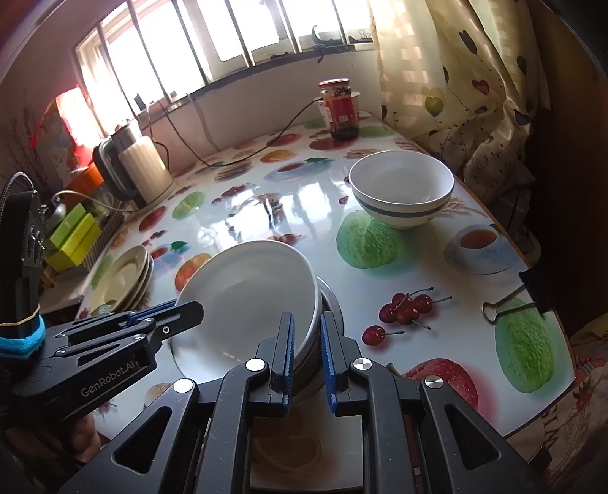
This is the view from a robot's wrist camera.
Checking the spot at (349, 352) against the spot at (292, 93), the one with less depth is the spot at (349, 352).
Seen from the camera, the spot at (392, 311) lies at a depth of 19 centimeters.
The camera is separated from the spot at (287, 83) by 53 centimeters.
Between the spot at (363, 261) and the spot at (123, 317), the one more in the foreground is the spot at (123, 317).
From where the picture was taken, the spot at (468, 106) is about 36 centimeters away.
The 3D distance between the spot at (287, 83) and the spot at (363, 261) comes to 59 centimeters.
